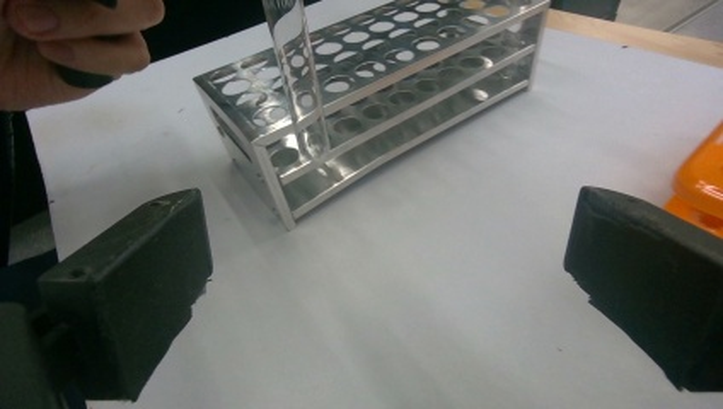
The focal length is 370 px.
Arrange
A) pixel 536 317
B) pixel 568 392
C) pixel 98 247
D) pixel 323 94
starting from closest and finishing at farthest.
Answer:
pixel 98 247 → pixel 568 392 → pixel 536 317 → pixel 323 94

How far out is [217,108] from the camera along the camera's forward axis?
225 mm

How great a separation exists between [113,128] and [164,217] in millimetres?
368

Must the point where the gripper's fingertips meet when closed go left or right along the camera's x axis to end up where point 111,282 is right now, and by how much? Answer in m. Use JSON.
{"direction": "left", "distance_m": 0.049}

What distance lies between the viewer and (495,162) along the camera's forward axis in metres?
0.264

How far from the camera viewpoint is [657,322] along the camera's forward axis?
0.068m

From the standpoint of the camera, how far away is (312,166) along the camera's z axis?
0.735 ft

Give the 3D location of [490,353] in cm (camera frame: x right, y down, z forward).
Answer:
(6.1, 7.0, 17.3)

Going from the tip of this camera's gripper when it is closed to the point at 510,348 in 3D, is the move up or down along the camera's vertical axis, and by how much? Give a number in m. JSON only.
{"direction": "down", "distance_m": 0.061}

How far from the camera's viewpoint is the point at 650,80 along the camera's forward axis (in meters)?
0.309

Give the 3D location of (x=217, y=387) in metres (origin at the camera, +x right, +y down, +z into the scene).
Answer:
(-0.069, 0.089, 0.178)

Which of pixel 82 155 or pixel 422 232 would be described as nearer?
pixel 422 232

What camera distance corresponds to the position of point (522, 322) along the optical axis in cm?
18.1

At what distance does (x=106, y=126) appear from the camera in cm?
37.3

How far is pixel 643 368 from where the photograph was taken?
160mm

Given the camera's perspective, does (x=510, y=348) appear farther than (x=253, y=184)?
No

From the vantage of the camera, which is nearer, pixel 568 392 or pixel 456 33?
pixel 568 392

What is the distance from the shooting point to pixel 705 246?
61 millimetres

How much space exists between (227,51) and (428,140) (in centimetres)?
31.9

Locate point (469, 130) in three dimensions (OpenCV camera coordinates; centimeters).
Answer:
(8.6, -5.8, 29.2)

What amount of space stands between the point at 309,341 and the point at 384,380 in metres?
0.043

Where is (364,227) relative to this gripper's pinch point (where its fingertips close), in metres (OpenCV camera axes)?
(-0.007, 0.008, 0.125)

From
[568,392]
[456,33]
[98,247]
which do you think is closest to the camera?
[98,247]

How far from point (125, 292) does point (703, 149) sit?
244 millimetres

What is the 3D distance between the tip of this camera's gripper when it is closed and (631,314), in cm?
6.2

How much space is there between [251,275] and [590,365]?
18.0 cm

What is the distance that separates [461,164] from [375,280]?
0.111 meters
